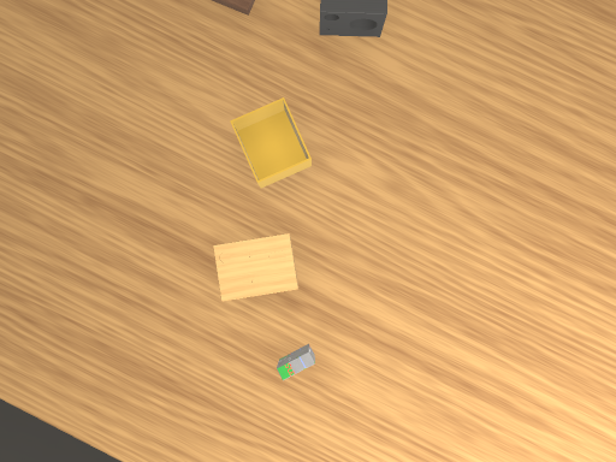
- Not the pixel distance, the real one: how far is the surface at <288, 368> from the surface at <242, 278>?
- 12.8 cm
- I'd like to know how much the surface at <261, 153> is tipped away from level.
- 0 deg
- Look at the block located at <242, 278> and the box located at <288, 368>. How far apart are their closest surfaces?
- 7.8 cm
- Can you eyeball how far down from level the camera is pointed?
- 87 deg
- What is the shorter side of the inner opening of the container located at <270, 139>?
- 7.3 cm
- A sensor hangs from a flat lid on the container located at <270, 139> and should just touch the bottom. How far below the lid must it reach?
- 5.2 cm
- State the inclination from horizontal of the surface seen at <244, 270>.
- 0 deg
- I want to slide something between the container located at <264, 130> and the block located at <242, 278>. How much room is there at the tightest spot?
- 7.2 cm
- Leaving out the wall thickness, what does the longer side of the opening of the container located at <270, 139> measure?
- 8.5 cm
